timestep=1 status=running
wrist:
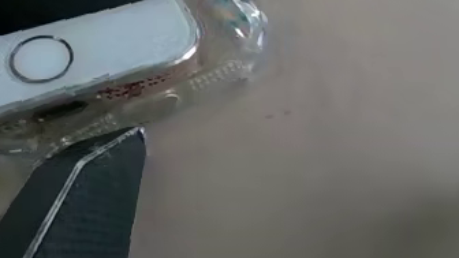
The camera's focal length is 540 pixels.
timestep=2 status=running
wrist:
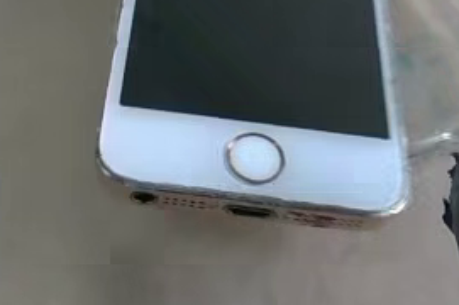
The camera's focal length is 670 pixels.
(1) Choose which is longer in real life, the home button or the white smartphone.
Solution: the white smartphone
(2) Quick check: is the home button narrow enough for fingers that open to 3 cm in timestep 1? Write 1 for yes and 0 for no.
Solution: 1
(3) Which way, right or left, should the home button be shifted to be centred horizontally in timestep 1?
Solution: right
